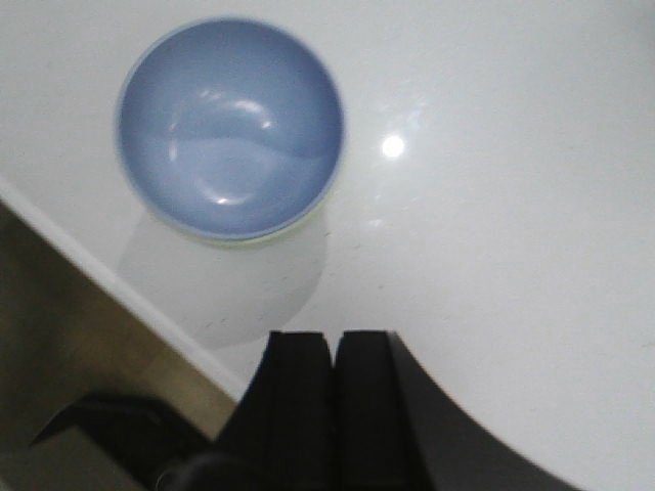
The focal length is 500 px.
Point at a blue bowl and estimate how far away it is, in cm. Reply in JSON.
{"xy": [230, 130], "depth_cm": 35.7}
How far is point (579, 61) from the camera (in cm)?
41.5
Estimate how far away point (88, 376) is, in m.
0.987
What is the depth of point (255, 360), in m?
0.324
